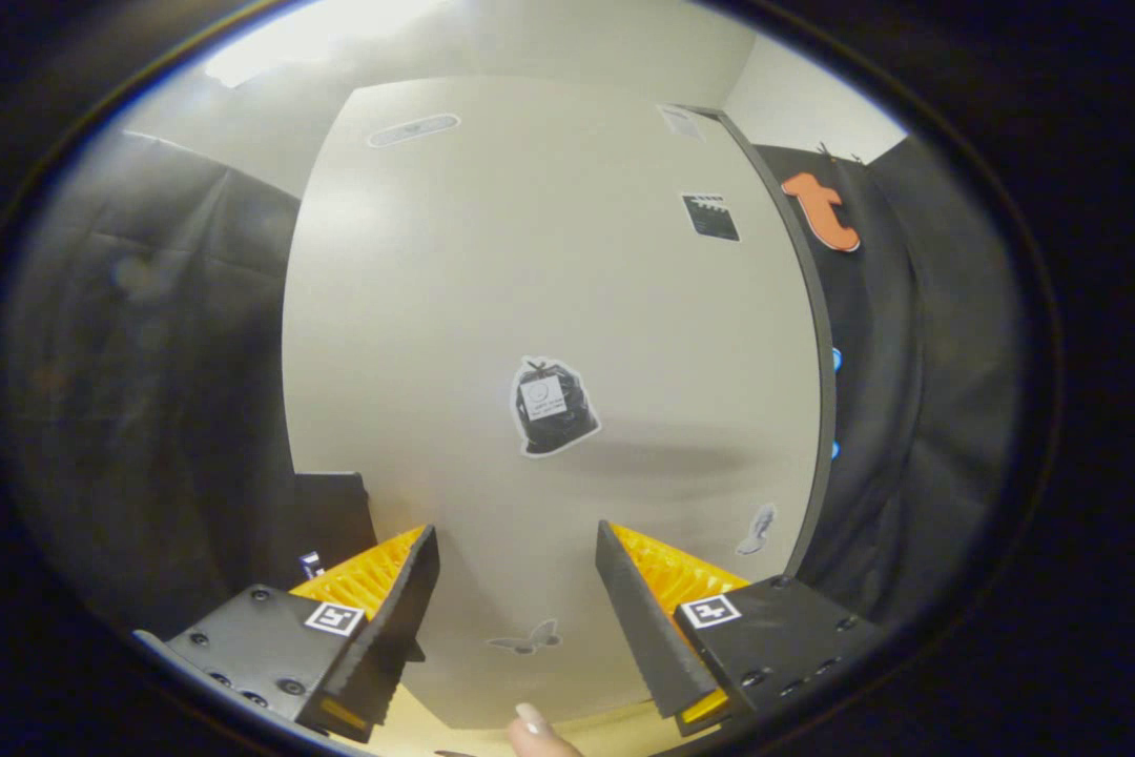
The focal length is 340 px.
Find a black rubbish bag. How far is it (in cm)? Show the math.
Position in the image: (557, 418)
Endpoints: (518, 415), (584, 388)
Size in the image = sqrt((584 - 518)**2 + (415 - 388)**2) = 71 px
True size ~ 3.3 cm
Depth = focal length * true size / size in the image = 340 * 3.3 / 71 = 15.8 cm
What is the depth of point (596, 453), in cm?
15.3
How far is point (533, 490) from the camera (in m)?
0.151
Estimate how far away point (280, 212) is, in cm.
64.6
